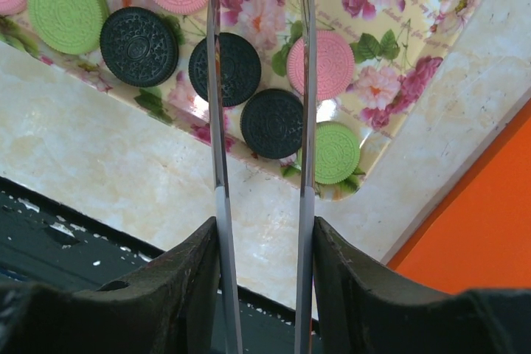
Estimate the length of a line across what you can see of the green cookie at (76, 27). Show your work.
Real size ≈ 4.1 cm
Edges: (33, 27), (101, 27)
Size in the image = 101 − 33 = 68 px
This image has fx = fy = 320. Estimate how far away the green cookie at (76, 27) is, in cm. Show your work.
Depth = focal length × real size ÷ size in the image = 320 × 4.1 ÷ 68 = 19.3 cm
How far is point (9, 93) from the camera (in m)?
0.211
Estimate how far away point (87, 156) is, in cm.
22.8
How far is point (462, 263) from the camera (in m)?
0.278
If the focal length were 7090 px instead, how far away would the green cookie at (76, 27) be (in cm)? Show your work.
Depth = focal length × real size ÷ size in the image = 7090 × 4.1 ÷ 68 = 427.5 cm
